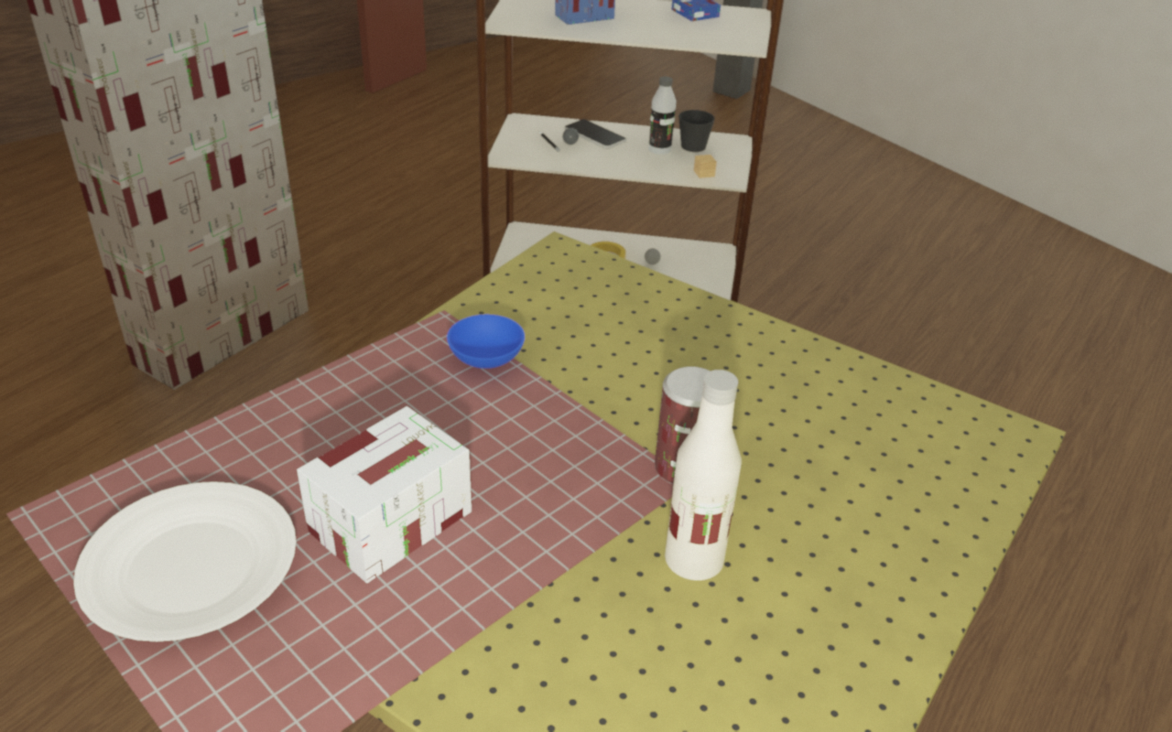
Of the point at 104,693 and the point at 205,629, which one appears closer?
the point at 205,629

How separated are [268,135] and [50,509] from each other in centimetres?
172.7

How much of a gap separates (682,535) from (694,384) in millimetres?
167

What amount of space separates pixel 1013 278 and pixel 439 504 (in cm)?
272.8

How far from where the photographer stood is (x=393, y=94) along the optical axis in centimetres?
423.5

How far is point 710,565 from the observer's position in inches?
40.30

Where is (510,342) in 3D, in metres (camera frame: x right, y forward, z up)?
(-0.096, 1.318, 0.030)

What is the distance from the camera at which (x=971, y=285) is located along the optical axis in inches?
127.54

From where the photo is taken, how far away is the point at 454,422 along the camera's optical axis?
120.7 cm

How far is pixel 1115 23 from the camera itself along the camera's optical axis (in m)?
3.213

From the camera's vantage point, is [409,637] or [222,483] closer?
[409,637]

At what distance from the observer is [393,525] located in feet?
3.282

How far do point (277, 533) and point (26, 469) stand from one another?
1.719 m

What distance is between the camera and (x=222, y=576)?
3.297 feet

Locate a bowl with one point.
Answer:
(485, 340)

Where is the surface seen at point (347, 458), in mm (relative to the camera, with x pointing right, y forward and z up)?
(-236, 1020, -92)

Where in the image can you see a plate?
[184,561]

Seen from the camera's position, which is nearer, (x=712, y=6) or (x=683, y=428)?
(x=683, y=428)

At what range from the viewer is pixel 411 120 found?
13.274ft
